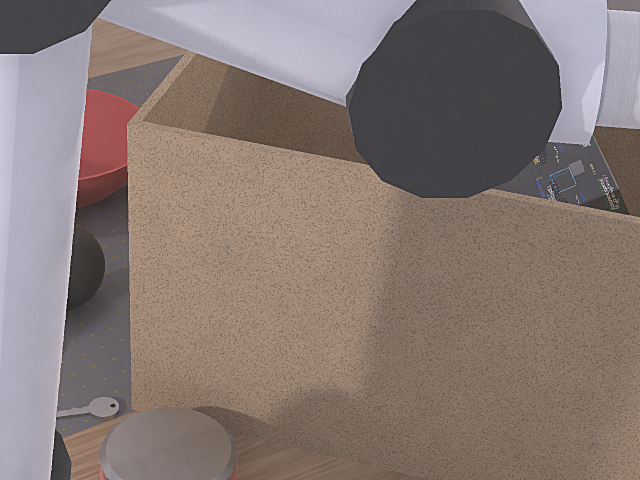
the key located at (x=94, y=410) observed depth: 91.2 cm.
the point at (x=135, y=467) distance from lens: 82.5 cm.
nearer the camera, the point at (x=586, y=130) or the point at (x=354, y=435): The point at (x=586, y=130).
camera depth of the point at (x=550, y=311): 79.0 cm.
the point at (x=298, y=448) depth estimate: 89.9 cm.
